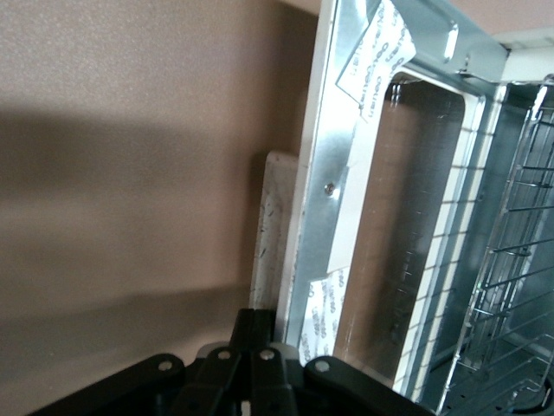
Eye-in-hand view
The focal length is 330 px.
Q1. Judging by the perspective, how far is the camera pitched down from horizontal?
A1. 51°

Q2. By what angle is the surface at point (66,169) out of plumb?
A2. 90°

